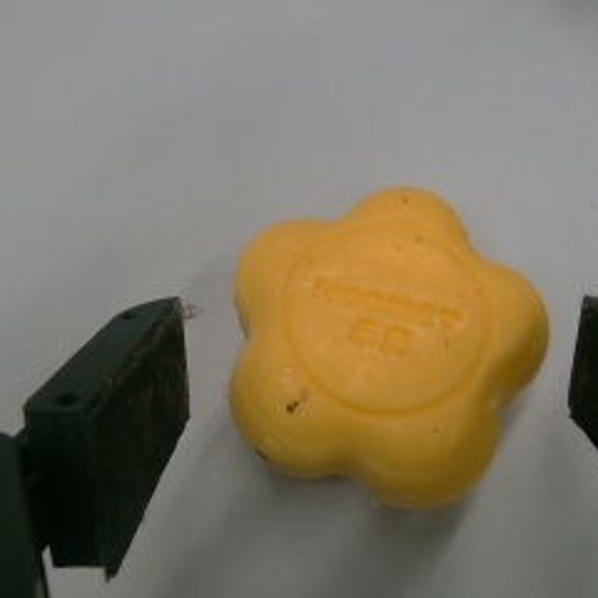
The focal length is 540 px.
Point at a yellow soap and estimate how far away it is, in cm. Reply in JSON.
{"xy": [397, 327], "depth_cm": 10.0}
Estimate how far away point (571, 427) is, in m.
0.127
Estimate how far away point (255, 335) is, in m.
0.103
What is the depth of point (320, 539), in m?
0.117
